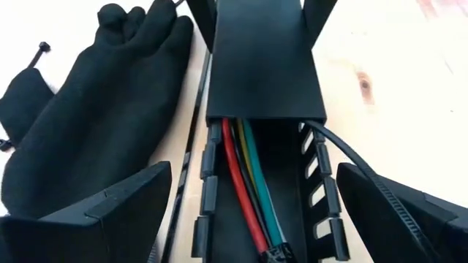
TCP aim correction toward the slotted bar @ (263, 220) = 0 cm right; 2 cm down
